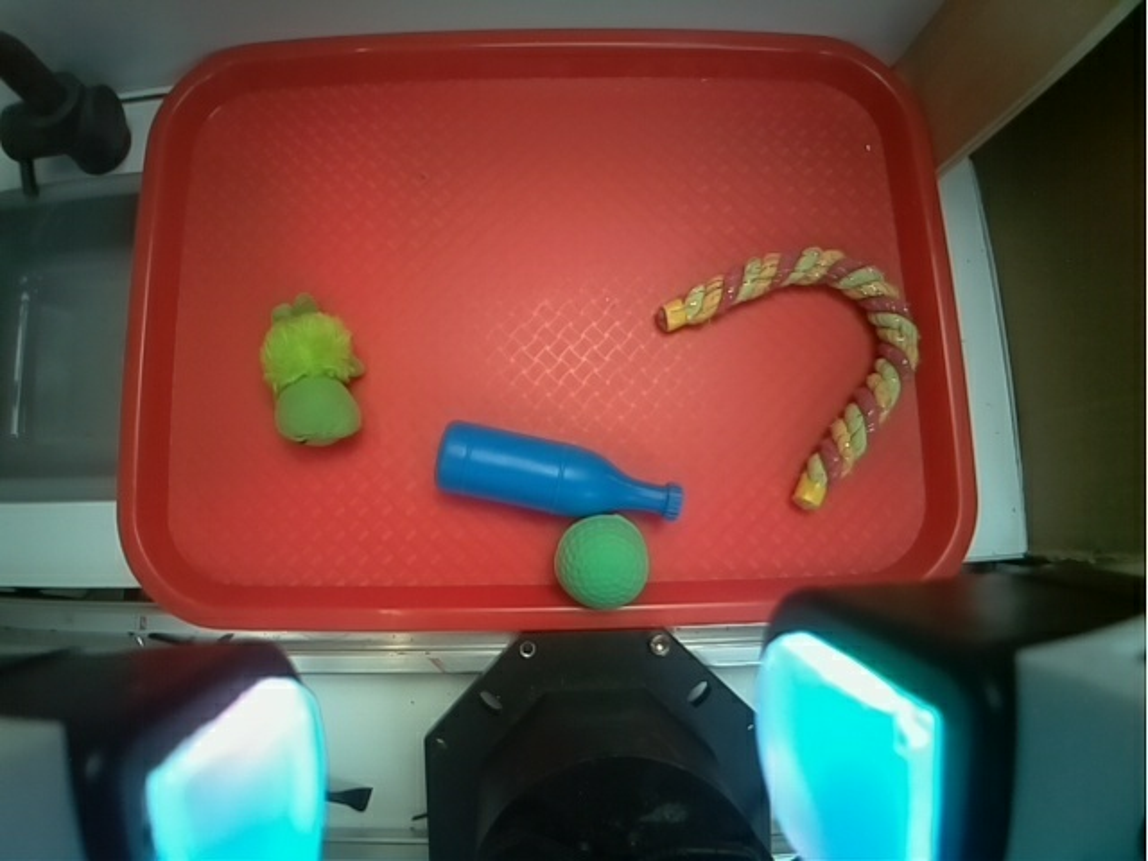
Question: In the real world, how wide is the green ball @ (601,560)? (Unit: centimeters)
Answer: It measures about 4 cm.

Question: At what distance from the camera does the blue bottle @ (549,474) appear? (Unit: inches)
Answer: The depth is 10 in.

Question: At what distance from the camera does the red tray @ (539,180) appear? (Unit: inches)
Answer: The camera is 11 in from the red tray @ (539,180).

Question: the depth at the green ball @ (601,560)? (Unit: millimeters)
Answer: Around 243 mm.

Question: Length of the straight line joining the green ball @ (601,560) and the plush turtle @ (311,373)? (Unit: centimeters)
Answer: ~15 cm

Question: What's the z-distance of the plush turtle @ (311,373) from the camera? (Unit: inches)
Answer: The plush turtle @ (311,373) sits about 10 in away.

